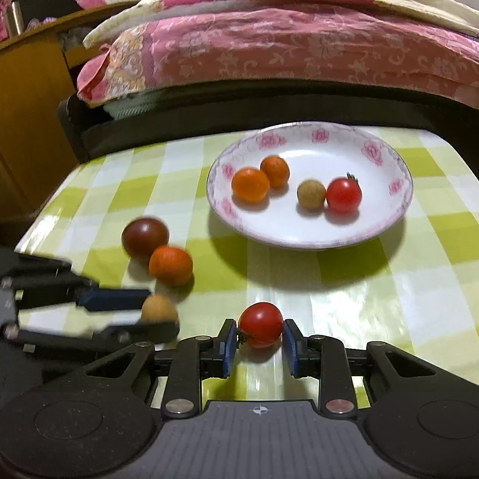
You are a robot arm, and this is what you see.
between the red tomato at 261,324 and the orange at 170,266, the smaller one irl is the red tomato.
To be horizontally centred in the photo, the dark tomato at 144,237 would need to move right.
The red tomato at 261,324 is placed, relative to the tan longan, to the right in this shot.
direction to move the orange at 170,266 to reach the red tomato at 261,324, left or right: right
toward the dark tomato at 144,237, the camera-relative depth direction for the red tomato at 261,324: farther
the on-screen vertical direction for getting the red tomato at 261,324 to the dark tomato at 144,237 is up
